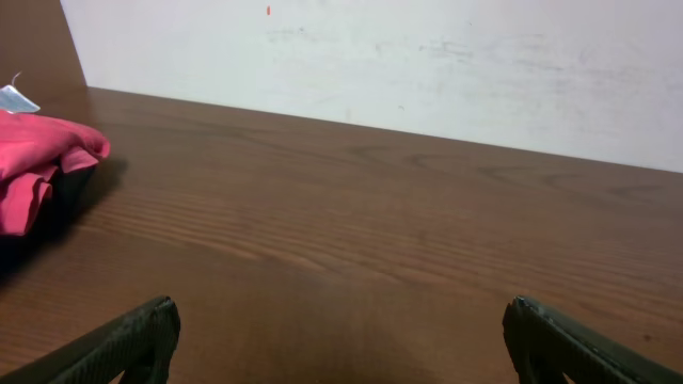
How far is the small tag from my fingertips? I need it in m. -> 0.433
